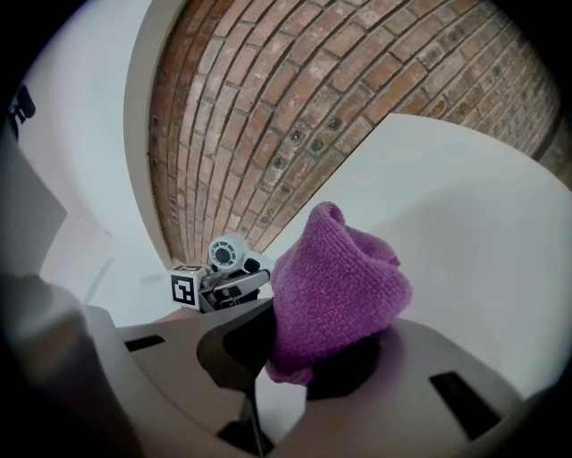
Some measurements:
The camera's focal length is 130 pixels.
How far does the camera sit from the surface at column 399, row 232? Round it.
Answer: approximately 16 cm
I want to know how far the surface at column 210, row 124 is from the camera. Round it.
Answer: approximately 32 cm
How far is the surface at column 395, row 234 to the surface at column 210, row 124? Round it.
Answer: approximately 55 cm
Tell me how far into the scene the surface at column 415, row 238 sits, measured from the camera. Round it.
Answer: approximately 13 cm
